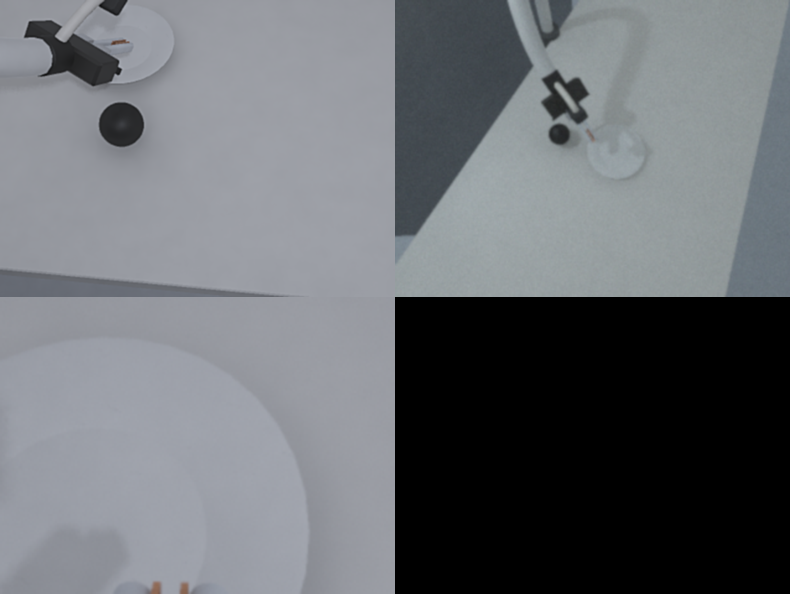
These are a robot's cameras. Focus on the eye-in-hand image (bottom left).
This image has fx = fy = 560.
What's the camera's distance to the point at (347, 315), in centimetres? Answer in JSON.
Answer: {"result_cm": 25.9}
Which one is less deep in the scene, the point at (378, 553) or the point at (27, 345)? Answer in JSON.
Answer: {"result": "point at (378, 553)"}
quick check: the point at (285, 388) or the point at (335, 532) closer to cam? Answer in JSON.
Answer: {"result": "point at (335, 532)"}
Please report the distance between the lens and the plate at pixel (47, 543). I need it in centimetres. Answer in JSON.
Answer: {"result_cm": 22.0}
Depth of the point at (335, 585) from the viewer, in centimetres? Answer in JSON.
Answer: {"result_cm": 19.9}
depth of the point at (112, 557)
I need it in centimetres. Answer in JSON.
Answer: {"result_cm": 21.3}
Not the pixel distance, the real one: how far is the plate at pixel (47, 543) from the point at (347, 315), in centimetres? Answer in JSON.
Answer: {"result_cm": 16.7}
